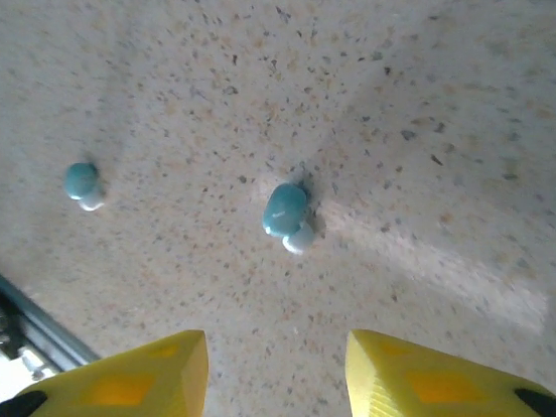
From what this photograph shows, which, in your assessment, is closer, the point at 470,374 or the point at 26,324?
the point at 470,374

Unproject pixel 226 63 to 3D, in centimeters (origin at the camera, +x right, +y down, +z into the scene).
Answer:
(-2.0, -5.7, 15.4)

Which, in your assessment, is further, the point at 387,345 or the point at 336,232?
the point at 336,232

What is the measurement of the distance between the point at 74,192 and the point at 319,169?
14.7 centimetres

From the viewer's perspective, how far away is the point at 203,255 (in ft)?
0.644

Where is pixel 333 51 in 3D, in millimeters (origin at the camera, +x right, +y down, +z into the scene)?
(19, -52, 130)

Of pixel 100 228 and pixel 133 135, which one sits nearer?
pixel 133 135

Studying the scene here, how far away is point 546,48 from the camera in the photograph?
0.334 feet

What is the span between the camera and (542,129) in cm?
10.8

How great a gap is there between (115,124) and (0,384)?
0.428 metres

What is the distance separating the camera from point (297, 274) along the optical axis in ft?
0.554

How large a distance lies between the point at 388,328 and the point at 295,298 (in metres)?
0.041

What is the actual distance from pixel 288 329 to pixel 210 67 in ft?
0.393

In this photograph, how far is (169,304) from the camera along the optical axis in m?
0.225

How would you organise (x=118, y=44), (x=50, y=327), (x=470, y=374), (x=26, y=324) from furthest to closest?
(x=26, y=324) → (x=50, y=327) → (x=118, y=44) → (x=470, y=374)

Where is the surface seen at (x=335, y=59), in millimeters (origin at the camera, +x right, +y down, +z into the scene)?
(19, -49, 131)

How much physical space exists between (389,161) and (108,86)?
0.472 ft

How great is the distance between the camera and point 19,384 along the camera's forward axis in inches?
16.41

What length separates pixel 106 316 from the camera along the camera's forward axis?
27.0 centimetres

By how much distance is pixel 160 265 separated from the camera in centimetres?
21.8

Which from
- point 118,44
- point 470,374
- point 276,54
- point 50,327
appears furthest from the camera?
point 50,327

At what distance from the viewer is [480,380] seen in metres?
0.067

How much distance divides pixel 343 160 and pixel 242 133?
0.147 feet
